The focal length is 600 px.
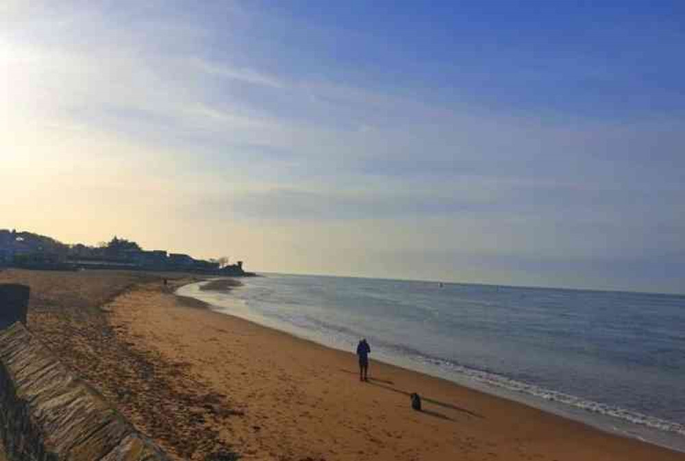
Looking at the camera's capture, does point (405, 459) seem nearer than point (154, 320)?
Yes

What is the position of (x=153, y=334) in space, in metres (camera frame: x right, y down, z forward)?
(-8.58, 4.72, 27.16)

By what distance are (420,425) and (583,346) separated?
95.5 ft

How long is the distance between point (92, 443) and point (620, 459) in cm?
1403

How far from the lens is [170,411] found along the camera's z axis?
12547 millimetres

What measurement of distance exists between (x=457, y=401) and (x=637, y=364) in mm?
19024

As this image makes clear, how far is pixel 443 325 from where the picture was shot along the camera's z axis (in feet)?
166

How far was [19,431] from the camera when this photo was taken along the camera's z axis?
554 centimetres

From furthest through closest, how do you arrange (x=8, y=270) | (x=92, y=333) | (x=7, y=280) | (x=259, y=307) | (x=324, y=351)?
(x=8, y=270)
(x=259, y=307)
(x=7, y=280)
(x=324, y=351)
(x=92, y=333)

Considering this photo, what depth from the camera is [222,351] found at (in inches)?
988

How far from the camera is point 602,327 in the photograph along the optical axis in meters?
60.7

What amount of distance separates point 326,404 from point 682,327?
207 feet

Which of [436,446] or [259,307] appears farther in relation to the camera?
[259,307]

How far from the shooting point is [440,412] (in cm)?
1756

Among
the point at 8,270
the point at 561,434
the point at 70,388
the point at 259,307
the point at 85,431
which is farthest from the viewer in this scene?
the point at 8,270

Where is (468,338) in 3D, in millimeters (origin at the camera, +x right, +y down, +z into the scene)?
(8637, 7396, 40969)

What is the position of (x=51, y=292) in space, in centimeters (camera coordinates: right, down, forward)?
(-2093, 444, 4316)

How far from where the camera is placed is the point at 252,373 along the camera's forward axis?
2045 cm

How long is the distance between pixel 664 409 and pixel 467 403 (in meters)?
7.94

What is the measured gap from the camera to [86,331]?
913 inches

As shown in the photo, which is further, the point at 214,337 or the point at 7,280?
the point at 7,280

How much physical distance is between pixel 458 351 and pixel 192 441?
25.5 m

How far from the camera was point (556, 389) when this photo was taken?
24.2 m
